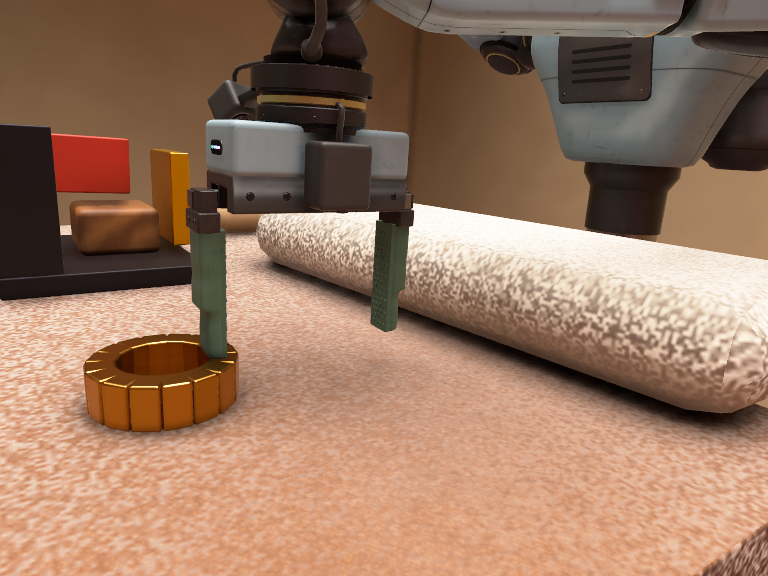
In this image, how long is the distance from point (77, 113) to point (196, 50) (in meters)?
0.545

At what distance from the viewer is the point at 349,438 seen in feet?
0.956

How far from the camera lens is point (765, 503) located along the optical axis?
25.6cm

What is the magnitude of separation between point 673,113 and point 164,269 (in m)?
0.613

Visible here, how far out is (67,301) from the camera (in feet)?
1.617

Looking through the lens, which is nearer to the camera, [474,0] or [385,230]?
[474,0]

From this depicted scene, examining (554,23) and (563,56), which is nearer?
(554,23)

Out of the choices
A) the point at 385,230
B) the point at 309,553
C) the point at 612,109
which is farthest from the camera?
the point at 612,109

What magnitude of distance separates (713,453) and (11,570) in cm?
32.4

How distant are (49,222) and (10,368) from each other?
0.183 meters

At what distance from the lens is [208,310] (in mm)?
308

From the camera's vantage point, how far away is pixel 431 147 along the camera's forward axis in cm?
289.1

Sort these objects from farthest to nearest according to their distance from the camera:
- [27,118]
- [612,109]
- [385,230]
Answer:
[27,118], [612,109], [385,230]

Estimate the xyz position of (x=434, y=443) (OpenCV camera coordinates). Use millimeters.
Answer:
(27, 82, 291)

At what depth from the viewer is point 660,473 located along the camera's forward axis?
0.903 feet

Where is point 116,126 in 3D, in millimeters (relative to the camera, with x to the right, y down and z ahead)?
(-1079, -651, 2234)

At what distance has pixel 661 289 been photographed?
1.107ft

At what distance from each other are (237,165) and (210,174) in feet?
0.128

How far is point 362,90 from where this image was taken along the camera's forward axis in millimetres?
303

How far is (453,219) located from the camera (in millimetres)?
571

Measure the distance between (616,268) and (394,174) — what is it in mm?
164

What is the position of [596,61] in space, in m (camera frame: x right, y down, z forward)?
(0.275, -0.293, 0.716)

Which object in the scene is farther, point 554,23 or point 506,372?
point 506,372
